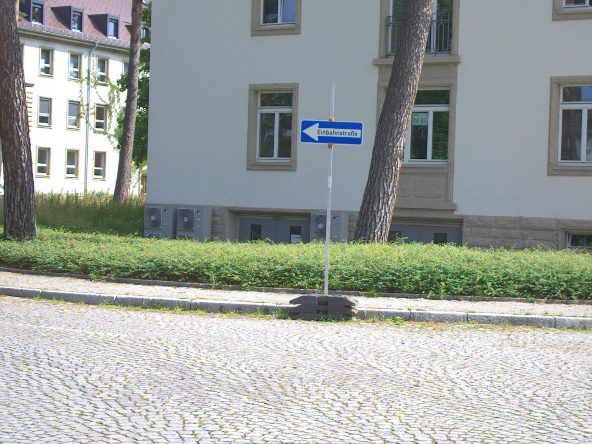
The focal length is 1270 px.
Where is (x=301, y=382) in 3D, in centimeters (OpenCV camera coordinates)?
(4, 127, 1006)

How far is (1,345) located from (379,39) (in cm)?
2111

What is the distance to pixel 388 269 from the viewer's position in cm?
1811

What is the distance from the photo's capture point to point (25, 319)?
14.2 m

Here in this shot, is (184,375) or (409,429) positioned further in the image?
(184,375)

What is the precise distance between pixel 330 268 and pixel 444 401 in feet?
28.9

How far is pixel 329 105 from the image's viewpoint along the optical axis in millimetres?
32401

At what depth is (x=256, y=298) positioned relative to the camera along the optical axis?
56.1ft

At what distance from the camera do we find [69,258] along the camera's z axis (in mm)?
19585

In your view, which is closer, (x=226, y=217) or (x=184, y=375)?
(x=184, y=375)

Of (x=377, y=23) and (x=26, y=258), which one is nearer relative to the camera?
(x=26, y=258)

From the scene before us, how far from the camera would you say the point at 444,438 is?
7.98 metres

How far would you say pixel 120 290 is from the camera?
17.6m

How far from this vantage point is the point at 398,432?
8.10m

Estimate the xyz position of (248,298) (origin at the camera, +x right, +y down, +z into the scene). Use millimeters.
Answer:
(-643, 1022, 17028)

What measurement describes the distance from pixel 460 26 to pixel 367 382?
69.7 feet

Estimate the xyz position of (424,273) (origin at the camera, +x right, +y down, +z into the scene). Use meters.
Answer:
(1.82, 0.72, 17.97)

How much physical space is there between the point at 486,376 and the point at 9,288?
893 centimetres

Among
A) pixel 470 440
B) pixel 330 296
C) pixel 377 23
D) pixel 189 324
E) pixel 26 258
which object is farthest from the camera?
pixel 377 23

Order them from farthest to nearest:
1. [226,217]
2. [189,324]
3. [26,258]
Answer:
1. [226,217]
2. [26,258]
3. [189,324]

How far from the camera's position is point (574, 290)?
707 inches

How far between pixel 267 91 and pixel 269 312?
17.8m

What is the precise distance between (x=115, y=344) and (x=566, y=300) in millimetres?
8112
